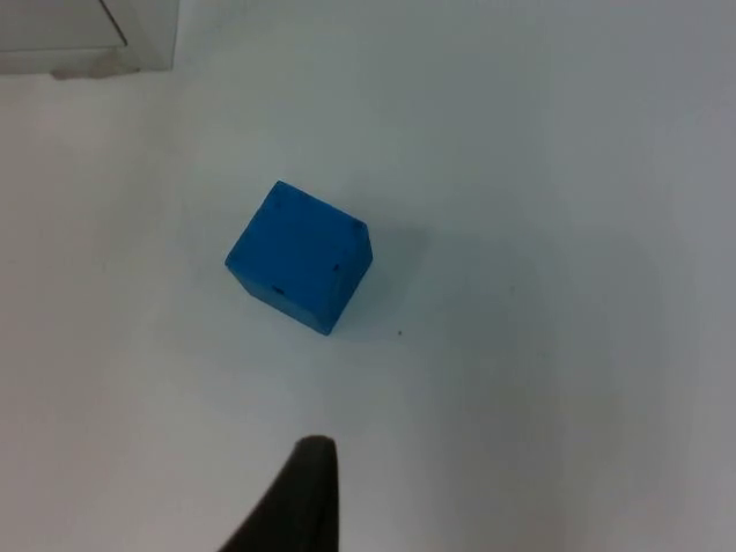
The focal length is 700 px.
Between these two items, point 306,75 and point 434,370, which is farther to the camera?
point 306,75

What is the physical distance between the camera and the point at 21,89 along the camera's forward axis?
1.396 feet

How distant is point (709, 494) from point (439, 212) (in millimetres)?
188

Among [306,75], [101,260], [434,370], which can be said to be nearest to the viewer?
[434,370]

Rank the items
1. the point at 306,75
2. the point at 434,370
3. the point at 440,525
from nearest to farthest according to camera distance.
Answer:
the point at 440,525 < the point at 434,370 < the point at 306,75

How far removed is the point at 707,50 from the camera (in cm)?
40.2

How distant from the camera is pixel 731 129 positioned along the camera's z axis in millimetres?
384

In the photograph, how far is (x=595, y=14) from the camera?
1.363 feet

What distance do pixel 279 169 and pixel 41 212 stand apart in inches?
5.30

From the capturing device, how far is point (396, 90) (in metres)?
0.41

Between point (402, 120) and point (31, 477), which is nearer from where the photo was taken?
point (31, 477)

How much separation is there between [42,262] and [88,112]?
0.09 meters

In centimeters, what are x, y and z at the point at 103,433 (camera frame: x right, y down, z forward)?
(-13.2, 7.9, 35.2)

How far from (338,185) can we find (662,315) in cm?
18.1

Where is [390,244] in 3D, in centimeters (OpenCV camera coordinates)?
(1.2, -1.7, 37.6)

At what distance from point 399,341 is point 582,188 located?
0.422ft

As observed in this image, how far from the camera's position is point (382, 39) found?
0.42m

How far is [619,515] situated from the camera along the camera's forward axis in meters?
0.32

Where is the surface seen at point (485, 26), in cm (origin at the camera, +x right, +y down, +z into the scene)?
(6.8, -14.6, 41.8)

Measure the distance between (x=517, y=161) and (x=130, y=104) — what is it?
225 mm

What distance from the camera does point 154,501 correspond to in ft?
1.11

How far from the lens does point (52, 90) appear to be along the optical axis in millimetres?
424
